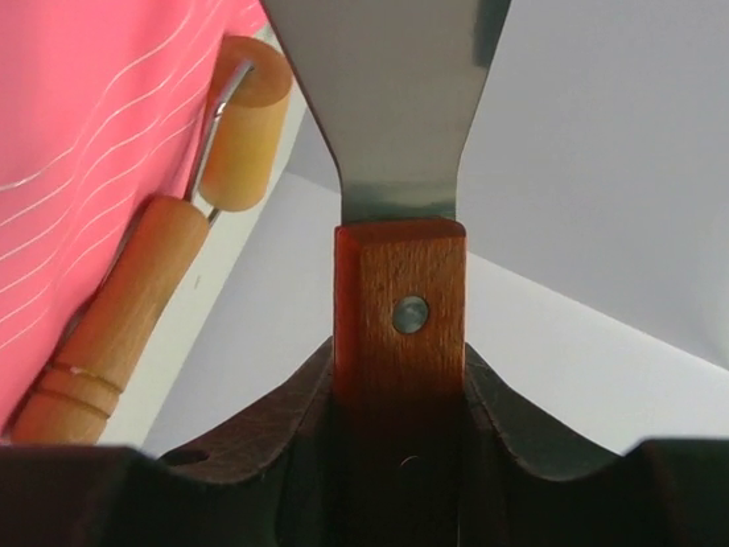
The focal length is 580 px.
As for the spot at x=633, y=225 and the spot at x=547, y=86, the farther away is the spot at x=633, y=225.
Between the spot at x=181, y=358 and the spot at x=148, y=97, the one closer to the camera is the spot at x=148, y=97.
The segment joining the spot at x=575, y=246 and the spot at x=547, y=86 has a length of 282 mm.
